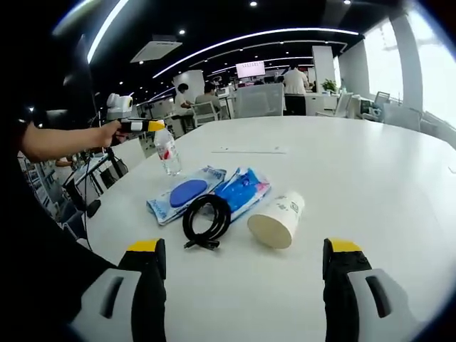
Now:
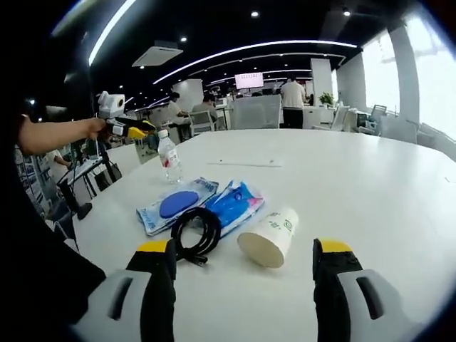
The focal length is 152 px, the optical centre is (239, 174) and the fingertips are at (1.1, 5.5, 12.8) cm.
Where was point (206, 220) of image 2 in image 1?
[216, 206]
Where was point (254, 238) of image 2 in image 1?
[263, 220]
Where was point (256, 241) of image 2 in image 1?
[265, 224]
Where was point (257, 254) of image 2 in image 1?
[266, 236]
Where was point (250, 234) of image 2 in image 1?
[259, 216]
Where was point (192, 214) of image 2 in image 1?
[202, 201]
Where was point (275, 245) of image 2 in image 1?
[283, 226]
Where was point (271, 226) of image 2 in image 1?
[278, 208]
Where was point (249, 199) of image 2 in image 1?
[257, 185]
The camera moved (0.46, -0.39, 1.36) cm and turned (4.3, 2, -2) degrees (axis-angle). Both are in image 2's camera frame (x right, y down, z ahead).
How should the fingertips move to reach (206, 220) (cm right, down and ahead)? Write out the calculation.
In image 1: (216, 206)
Lens distortion: small
Corrected for the turn = (216, 206) rotated by (-4.3, -2, 2) degrees = (209, 217)
Disparity in x = 209 - 206 = 3 px, too small to triangulate
Depth by eye ~ 27.9 cm
Right of the camera ~ -6.4 cm
Down from the camera ~ 8.9 cm
From the fingertips = (right, down, depth) - fingertips = (-6.4, 8.9, 27.9) - (1.1, 5.5, 12.8) = (-7.5, 3.4, 15.1) cm
If I closed now, would that point be between the fingertips? no
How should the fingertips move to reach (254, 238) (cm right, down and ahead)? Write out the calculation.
In image 1: (263, 220)
Lens distortion: small
Corrected for the turn = (263, 220) rotated by (-4.3, -2, 2) degrees = (256, 233)
Disparity in y = 233 - 238 = -5 px, too small to triangulate
Depth by eye ~ 18.1 cm
Right of the camera ~ 1.9 cm
Down from the camera ~ 8.2 cm
From the fingertips = (right, down, depth) - fingertips = (1.9, 8.2, 18.1) - (1.1, 5.5, 12.8) = (0.8, 2.7, 5.3) cm
If I closed now, would that point be between the fingertips? no
